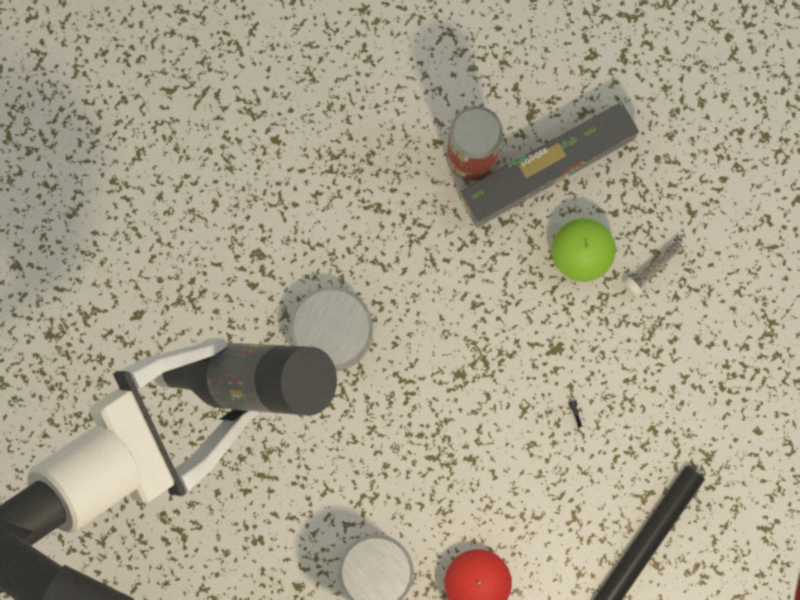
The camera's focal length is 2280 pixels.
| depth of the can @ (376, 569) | 2.22 m |
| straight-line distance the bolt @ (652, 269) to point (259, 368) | 0.55 m |
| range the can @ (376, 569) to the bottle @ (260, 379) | 0.33 m |
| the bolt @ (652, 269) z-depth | 2.36 m |
